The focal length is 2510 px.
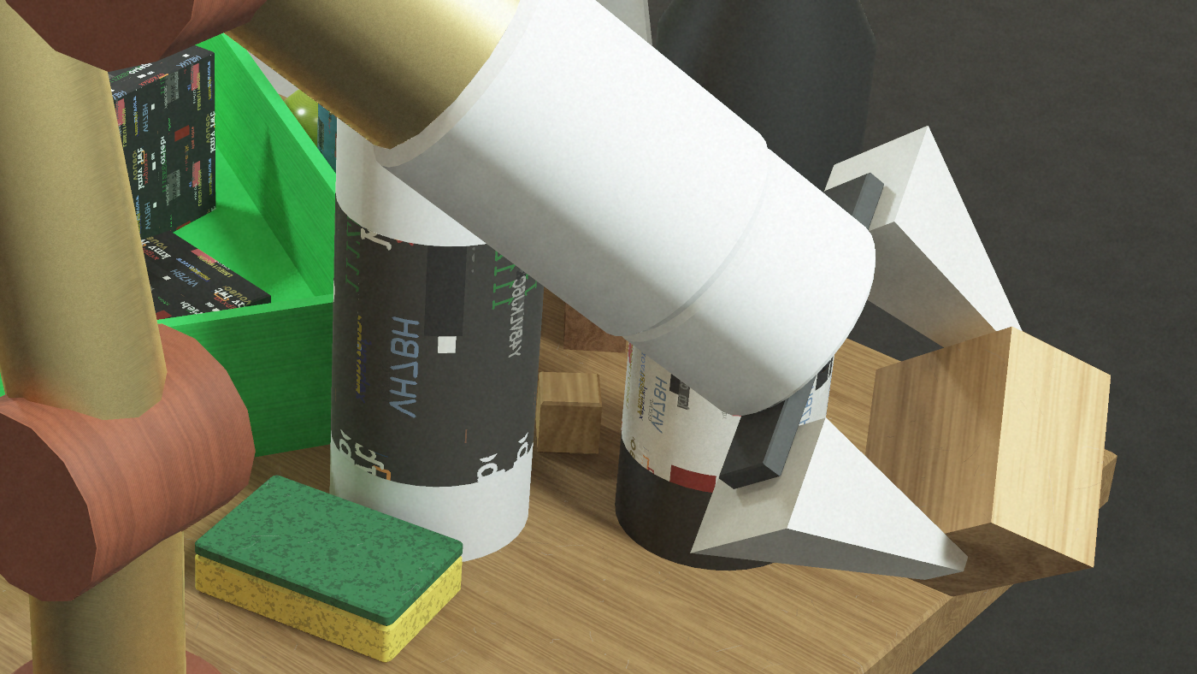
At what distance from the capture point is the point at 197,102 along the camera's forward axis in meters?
1.282

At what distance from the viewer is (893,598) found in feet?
3.533

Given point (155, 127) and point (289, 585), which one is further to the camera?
point (155, 127)

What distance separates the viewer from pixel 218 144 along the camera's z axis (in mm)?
1387

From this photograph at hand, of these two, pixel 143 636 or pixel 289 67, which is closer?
pixel 289 67

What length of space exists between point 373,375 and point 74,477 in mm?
232

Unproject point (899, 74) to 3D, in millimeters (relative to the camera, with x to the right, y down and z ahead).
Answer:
(446, -389, 3729)

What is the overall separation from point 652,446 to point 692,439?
0.022 metres

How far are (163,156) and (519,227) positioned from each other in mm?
736

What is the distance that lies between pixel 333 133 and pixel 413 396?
0.269 metres

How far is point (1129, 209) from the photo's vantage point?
3403 millimetres

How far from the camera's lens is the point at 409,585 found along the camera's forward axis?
1018mm

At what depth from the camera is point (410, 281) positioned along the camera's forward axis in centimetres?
100.5

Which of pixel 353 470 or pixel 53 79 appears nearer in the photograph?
pixel 53 79

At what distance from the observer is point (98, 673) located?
0.882 m

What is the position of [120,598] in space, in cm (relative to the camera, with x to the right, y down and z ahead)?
(-16.5, 9.0, 86.8)

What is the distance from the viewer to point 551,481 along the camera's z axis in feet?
3.723

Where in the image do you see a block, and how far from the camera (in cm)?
[569, 413], 114.3 cm
